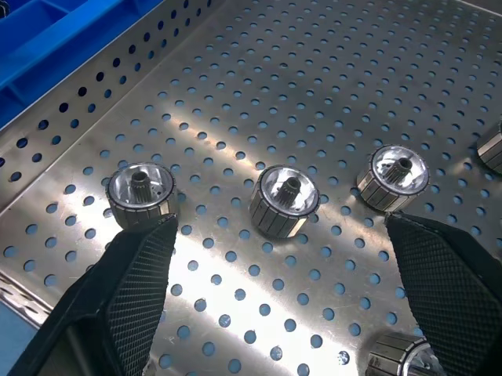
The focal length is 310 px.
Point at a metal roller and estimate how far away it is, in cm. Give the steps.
Location: (142, 188)
Edge pixels: (109, 202), (174, 181)
Apparent span = √((174 - 109)² + (202 - 181)²) = 68 px
Actual span ≈ 3.7 cm
Distance from the camera = focal length · actual span / apparent span = 310 · 3.7 / 68 = 16.9 cm
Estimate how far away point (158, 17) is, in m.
0.231
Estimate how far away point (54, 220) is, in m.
0.186
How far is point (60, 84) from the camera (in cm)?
18.0
